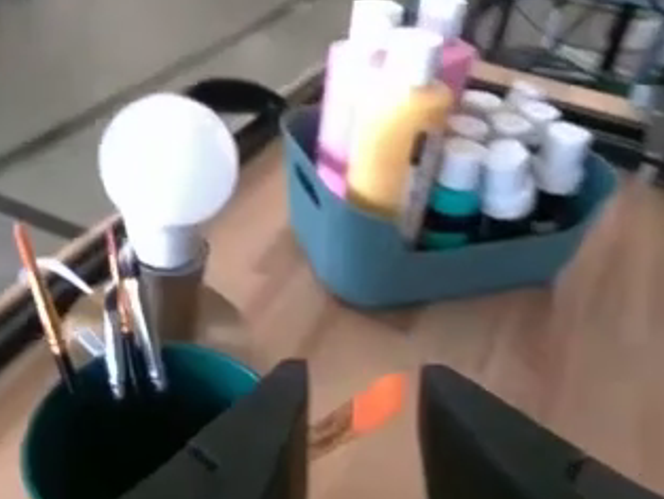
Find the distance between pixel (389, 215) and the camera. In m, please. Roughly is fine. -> about 0.40 meters
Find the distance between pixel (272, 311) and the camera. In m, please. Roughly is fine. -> about 0.42 meters
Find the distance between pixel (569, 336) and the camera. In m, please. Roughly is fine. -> about 0.44 meters
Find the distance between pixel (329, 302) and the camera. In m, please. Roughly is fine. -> about 0.44 meters
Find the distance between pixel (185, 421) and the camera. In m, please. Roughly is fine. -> about 0.25 meters
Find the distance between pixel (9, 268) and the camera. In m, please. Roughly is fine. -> about 1.72 meters
